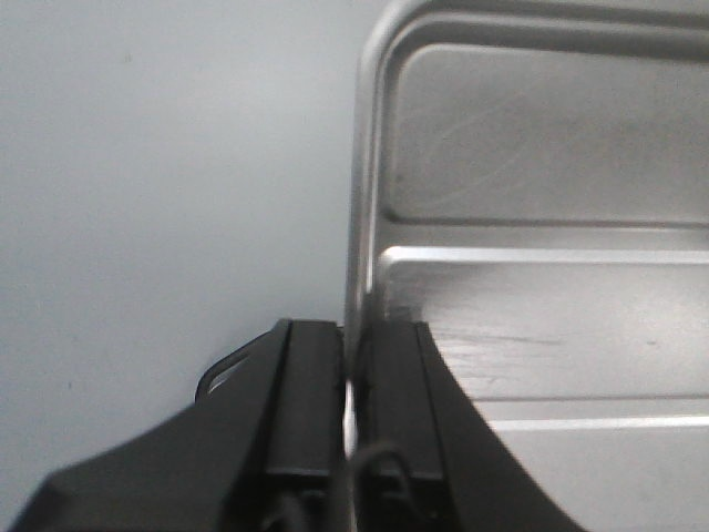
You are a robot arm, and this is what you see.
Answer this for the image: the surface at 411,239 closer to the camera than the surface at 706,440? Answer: Yes.
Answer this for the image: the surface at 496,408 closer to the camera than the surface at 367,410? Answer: No.
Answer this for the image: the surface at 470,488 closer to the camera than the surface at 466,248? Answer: Yes.
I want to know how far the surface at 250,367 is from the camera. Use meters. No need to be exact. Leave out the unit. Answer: 0.10
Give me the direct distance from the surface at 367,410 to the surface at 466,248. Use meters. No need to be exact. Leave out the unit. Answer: 0.06
